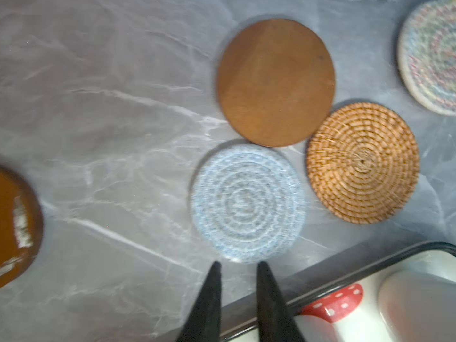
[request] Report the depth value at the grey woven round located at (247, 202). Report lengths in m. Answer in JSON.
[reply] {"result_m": 0.206}
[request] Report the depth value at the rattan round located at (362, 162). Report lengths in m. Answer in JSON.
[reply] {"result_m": 0.205}
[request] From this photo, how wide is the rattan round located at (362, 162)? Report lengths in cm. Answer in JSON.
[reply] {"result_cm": 10.7}
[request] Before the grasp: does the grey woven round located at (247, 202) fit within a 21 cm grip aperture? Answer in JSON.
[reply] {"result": true}
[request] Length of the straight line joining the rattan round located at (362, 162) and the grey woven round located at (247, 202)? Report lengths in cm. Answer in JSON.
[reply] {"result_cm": 11.6}
